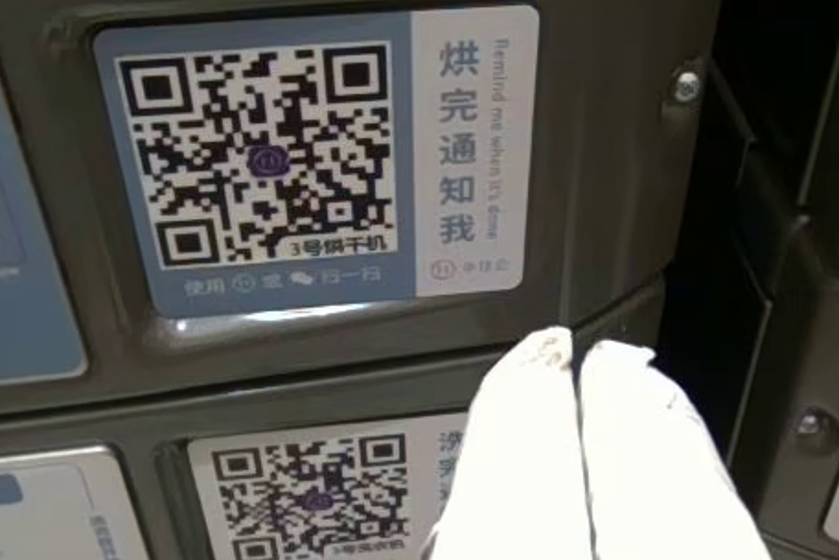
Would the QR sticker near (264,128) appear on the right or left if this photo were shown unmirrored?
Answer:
left
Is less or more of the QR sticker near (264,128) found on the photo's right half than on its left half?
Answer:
less
